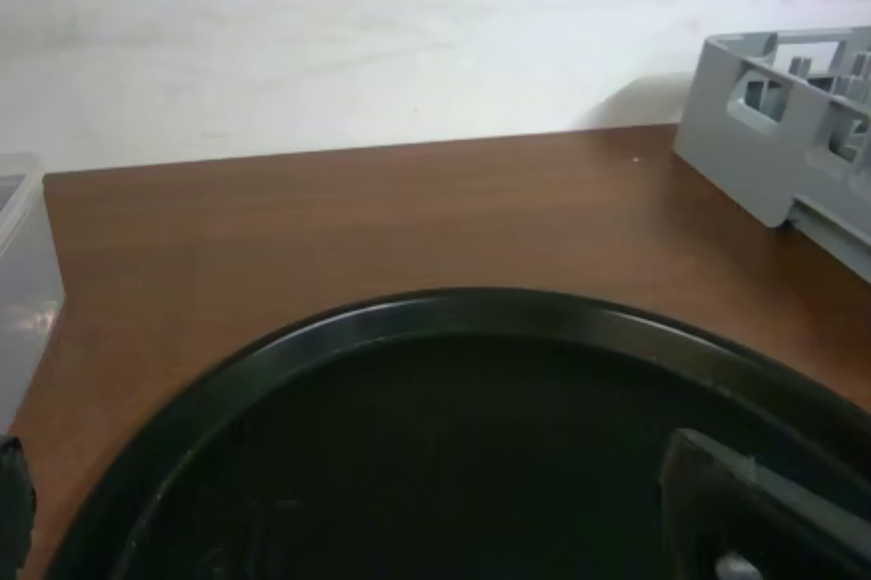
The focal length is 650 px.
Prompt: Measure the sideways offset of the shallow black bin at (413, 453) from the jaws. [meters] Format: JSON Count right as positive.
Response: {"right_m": 0.029}

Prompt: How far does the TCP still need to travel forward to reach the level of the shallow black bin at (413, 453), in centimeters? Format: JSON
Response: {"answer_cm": 15.6}

